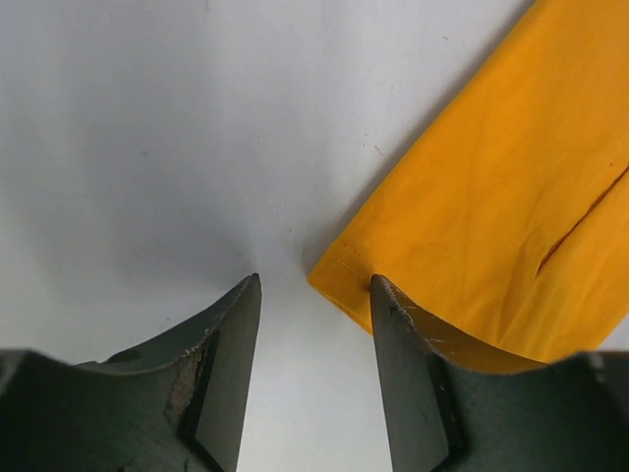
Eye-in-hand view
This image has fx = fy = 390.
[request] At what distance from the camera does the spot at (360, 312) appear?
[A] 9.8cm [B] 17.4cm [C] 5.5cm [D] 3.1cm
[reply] [B]
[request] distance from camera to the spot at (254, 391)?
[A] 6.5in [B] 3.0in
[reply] [A]
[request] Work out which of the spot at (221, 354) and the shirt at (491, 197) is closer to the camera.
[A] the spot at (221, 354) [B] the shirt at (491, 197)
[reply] [A]
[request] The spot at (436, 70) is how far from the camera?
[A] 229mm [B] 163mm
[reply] [B]
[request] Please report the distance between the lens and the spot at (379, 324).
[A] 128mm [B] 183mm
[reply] [A]
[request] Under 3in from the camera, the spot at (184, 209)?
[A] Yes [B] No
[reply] [B]
